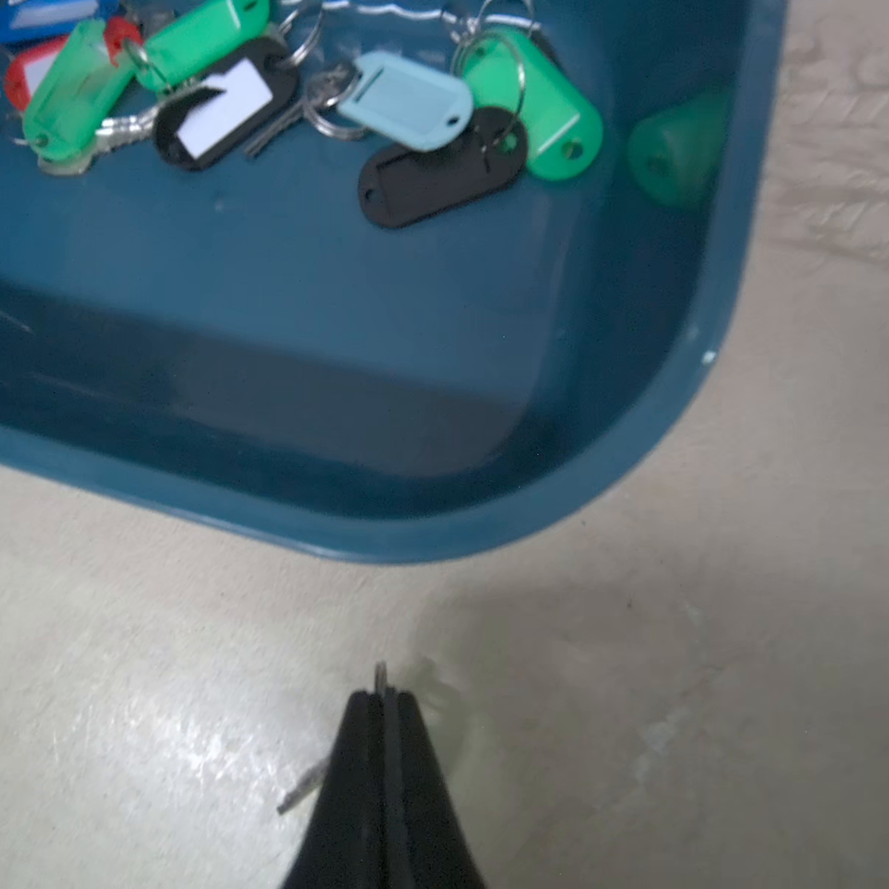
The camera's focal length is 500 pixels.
Query: The green tag @ (86, 81) — how wide is it in reality? (in meters) Just the number.
Result: 0.024
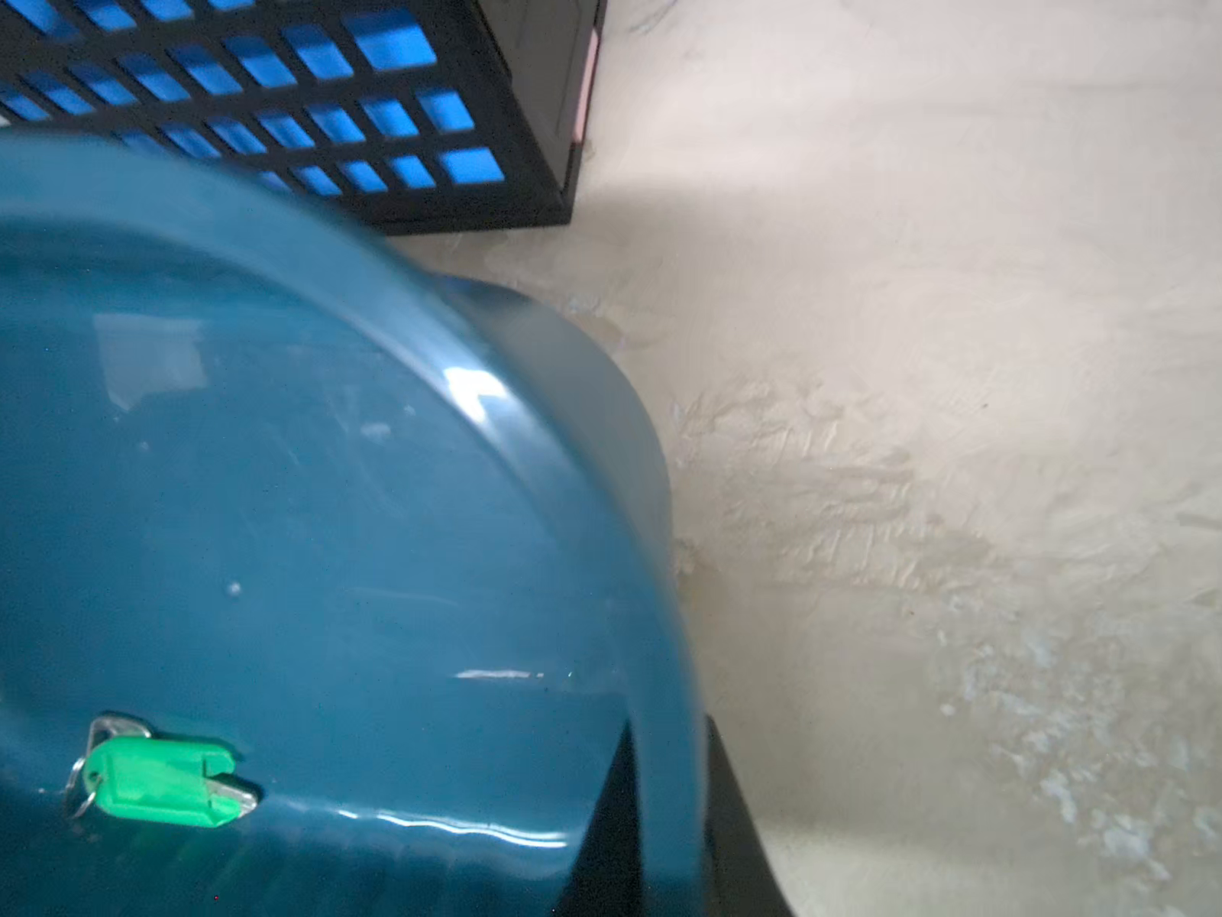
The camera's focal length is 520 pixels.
Query: The green plastic tag @ (151, 778) — how wide is it in reality? (in meters) Just the number.
Result: 0.022
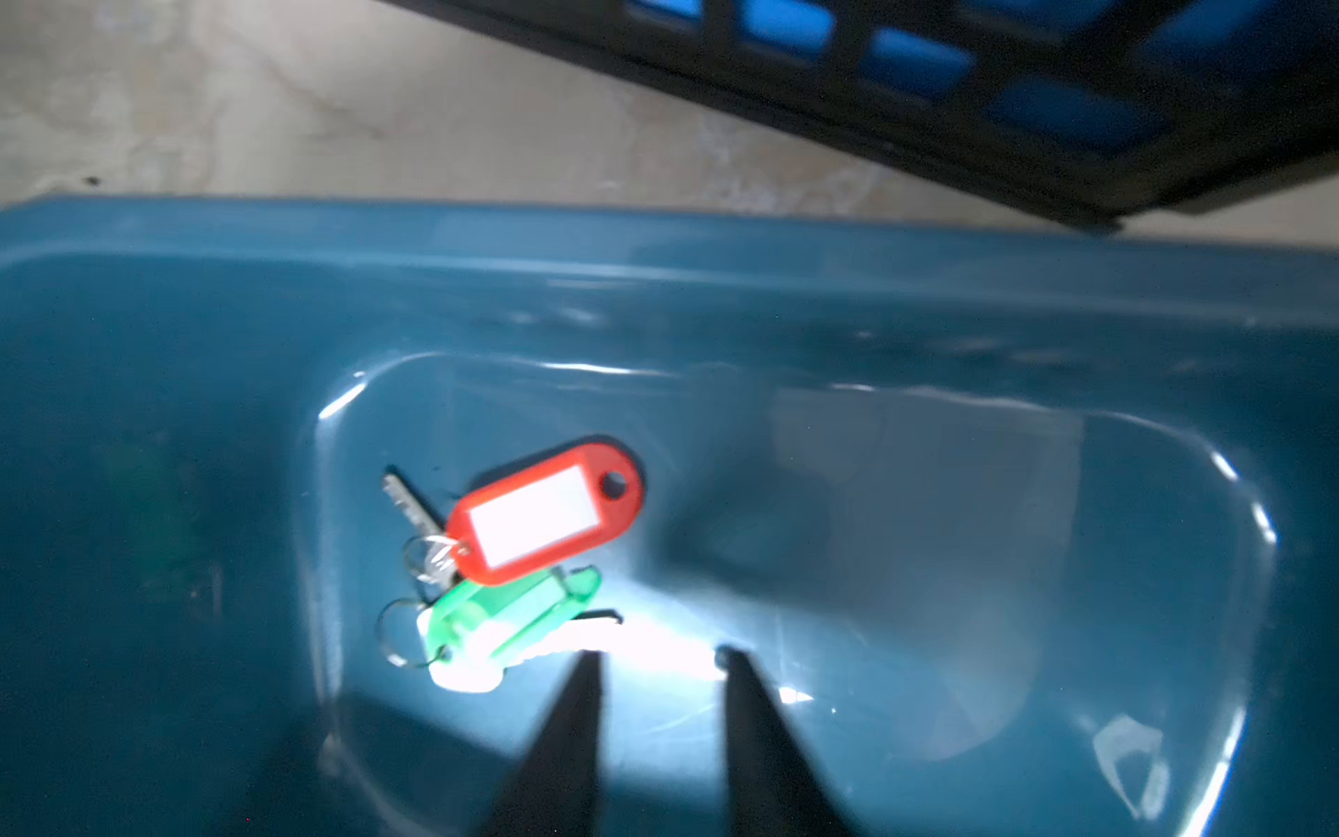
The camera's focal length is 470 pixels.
Query: The red-tagged key @ (569, 503) — how wide is it in reality? (in meters) Just the number.
Result: 0.023
